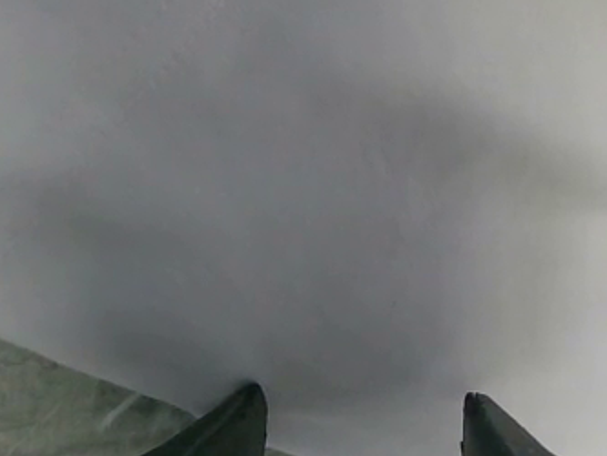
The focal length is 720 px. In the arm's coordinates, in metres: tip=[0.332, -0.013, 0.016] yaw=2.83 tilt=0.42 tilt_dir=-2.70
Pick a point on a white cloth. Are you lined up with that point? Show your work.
White cloth: pixel (380, 152)
Going straight down, the gripper lands at: (348, 380)
Error right in the image ≈ 0.007 m
Error up in the image ≈ 0.053 m
Image right, in the arm's axes = (cos(yaw), sin(yaw)) = (cos(2.83), sin(2.83)) = (-0.952, 0.307)
Image up, in the arm's axes = (-sin(yaw), cos(yaw)) = (-0.307, -0.952)
Move = error right × image right + error up × image up = 0.007 × (-0.952, 0.307) + 0.053 × (-0.307, -0.952) = (-0.023, -0.048) m
Goal = tip + move = (0.332, -0.013) + (-0.023, -0.048) = (0.309, -0.061) m
Distance to move = √((-0.023)² + (-0.048)²) = 0.053 m
Lined up (within 0.02 m)? 0.053 ≥ 0.02, so no
